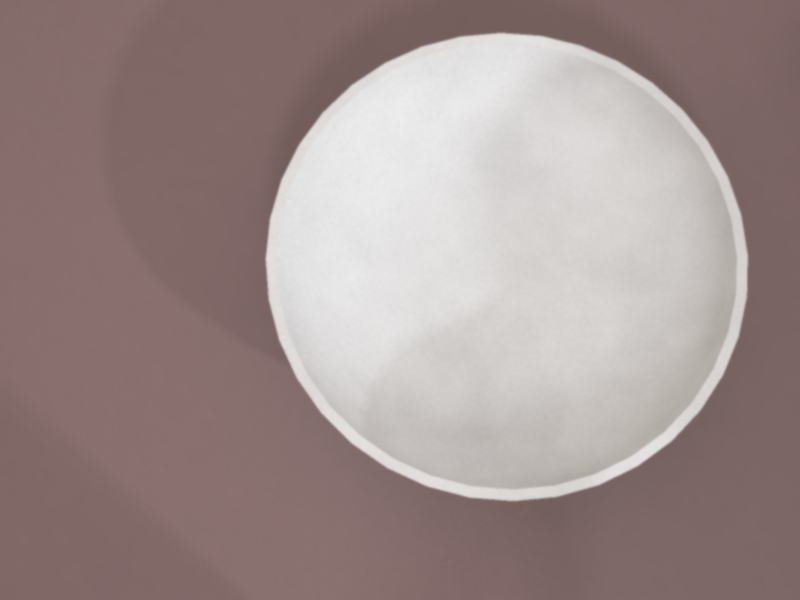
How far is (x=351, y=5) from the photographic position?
408 mm

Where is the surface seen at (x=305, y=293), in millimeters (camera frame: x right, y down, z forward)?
(-28, -2, 366)

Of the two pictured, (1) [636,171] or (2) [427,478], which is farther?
(1) [636,171]

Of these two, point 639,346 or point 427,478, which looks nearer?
point 427,478

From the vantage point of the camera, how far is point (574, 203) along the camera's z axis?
1.275 ft

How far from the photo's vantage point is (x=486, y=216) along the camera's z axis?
1.272 feet

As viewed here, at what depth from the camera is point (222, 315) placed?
38.5cm

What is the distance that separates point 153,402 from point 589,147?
15.6 centimetres

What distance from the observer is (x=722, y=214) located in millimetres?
360

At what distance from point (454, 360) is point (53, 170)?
0.142 meters

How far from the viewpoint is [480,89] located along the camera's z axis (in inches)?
15.02

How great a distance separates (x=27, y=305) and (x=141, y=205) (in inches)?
1.86

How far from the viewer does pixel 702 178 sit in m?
0.365

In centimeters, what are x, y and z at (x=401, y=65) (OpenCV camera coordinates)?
(0.0, -7.0, 36.6)

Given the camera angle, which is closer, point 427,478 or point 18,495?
point 427,478

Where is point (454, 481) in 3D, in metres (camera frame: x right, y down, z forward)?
(0.015, 0.050, 0.340)

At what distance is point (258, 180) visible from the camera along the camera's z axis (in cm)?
39.5

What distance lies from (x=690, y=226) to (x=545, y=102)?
5.9cm

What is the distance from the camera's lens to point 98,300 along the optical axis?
0.386 meters

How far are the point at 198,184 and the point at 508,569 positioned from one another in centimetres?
15.4

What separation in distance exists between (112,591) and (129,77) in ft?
0.535
